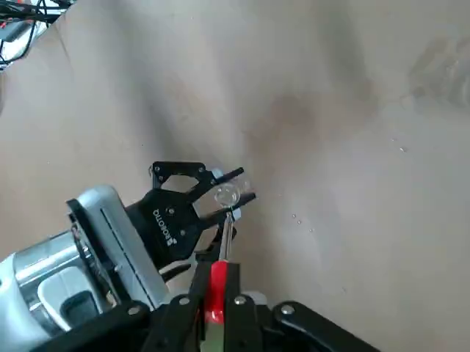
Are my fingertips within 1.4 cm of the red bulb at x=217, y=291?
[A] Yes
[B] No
[B]
